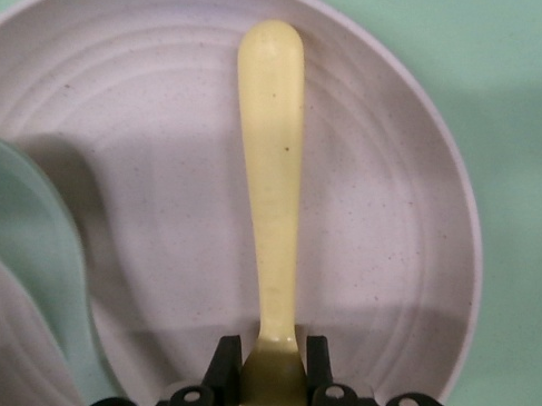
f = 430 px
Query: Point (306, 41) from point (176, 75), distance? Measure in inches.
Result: 1.9
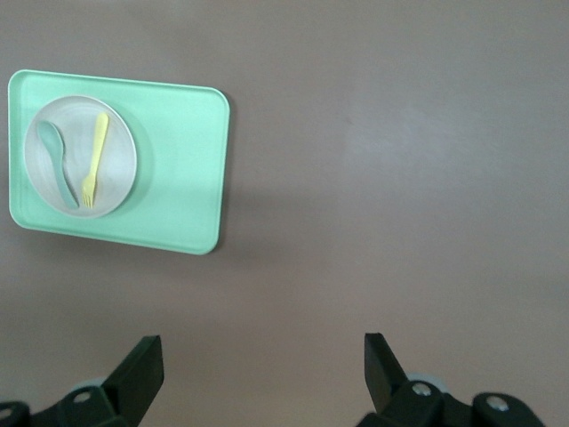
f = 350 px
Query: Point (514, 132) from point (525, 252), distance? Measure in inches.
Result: 7.0
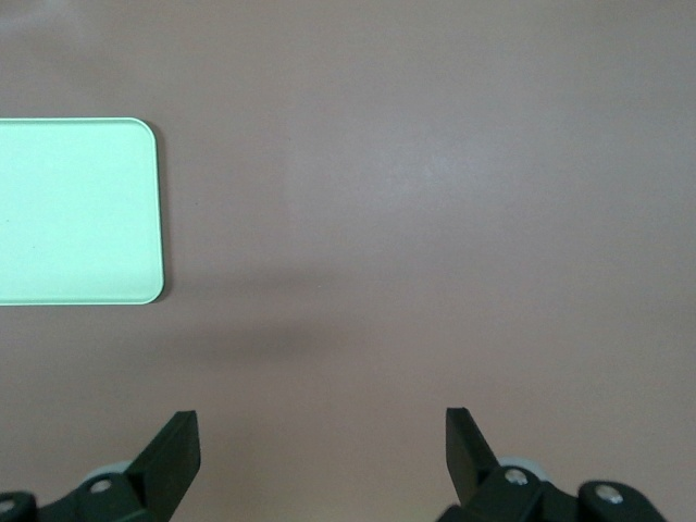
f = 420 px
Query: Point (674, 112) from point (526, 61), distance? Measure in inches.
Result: 8.7
